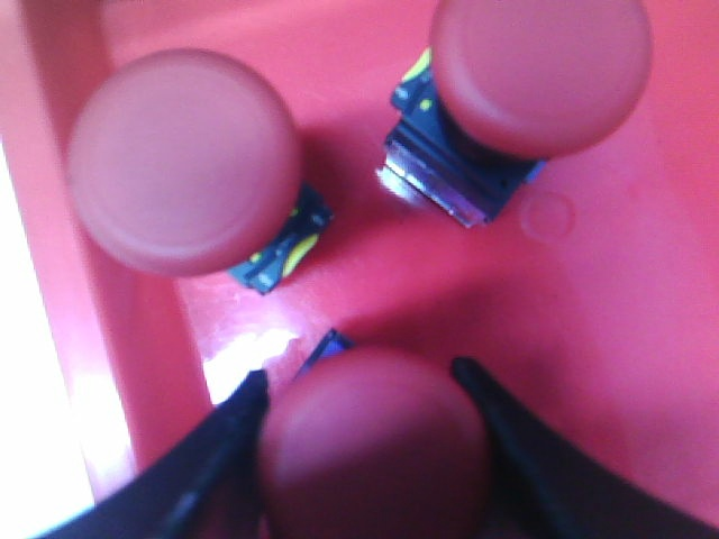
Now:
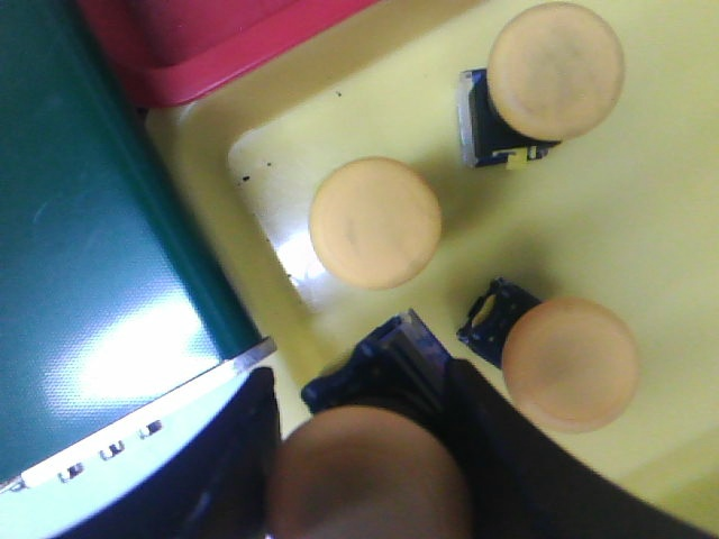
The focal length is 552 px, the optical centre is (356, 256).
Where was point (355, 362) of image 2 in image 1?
moved
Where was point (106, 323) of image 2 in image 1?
out of view
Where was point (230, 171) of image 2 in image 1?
out of view
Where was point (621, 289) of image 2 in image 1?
out of view
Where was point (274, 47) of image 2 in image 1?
out of view
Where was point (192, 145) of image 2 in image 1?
out of view
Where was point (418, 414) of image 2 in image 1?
moved
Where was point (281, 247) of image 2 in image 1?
out of view
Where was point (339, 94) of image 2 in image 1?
out of view
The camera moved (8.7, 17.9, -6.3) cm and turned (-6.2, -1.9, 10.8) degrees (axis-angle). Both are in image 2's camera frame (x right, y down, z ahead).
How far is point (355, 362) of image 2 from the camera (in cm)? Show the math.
In image 1: it moved, so can't triangulate
Estimated depth: about 11.6 cm
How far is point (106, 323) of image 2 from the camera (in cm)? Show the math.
In image 1: out of view, so can't triangulate
Estimated depth: about 16.5 cm
